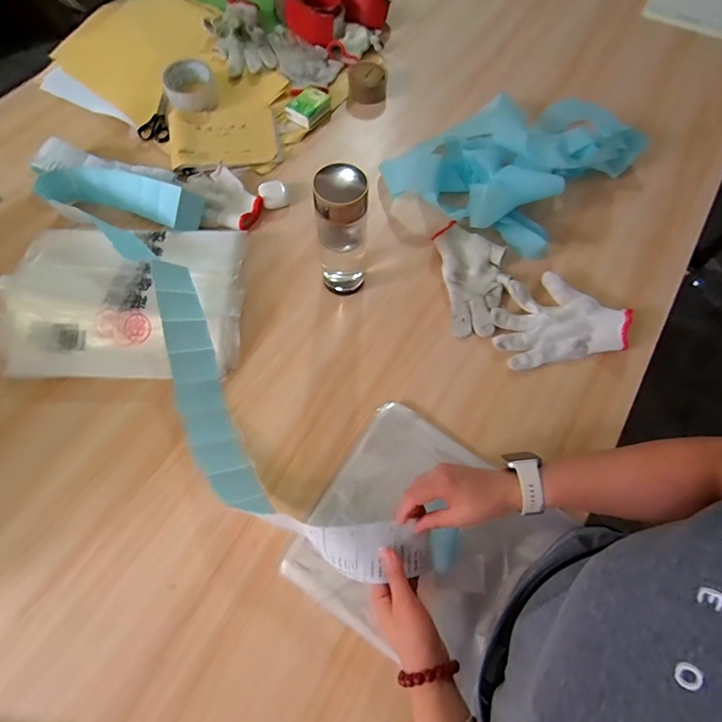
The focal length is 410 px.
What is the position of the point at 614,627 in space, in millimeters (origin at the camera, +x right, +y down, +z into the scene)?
(141, 148, 227)

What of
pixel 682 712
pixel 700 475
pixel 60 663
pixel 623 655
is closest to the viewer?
pixel 682 712

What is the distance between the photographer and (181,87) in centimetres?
73.2

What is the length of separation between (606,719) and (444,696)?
0.19m

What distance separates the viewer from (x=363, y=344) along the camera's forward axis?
23.39 inches

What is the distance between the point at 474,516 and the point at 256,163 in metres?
0.66

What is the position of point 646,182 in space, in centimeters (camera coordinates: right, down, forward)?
(49.4, -30.9, 70.6)

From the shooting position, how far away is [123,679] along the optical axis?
42.8 cm

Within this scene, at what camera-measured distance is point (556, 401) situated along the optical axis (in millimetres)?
554

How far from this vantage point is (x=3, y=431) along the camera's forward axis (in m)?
0.53

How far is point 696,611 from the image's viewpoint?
0.20 m

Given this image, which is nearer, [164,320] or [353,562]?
[353,562]

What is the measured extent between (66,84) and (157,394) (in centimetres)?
65.0

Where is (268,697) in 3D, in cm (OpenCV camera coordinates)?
(-9.7, 35.2, 42.6)

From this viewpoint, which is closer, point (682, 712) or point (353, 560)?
point (682, 712)

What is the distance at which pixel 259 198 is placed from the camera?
651 mm

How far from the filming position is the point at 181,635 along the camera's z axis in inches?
17.36

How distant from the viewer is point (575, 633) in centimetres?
24.2

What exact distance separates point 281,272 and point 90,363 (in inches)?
11.45

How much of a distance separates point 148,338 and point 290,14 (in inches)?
27.88

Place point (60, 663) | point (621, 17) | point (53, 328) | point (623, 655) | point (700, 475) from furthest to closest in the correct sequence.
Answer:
point (621, 17) > point (53, 328) > point (60, 663) > point (700, 475) > point (623, 655)

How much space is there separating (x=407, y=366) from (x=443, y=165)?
0.33 meters

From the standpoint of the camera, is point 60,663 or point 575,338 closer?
point 60,663
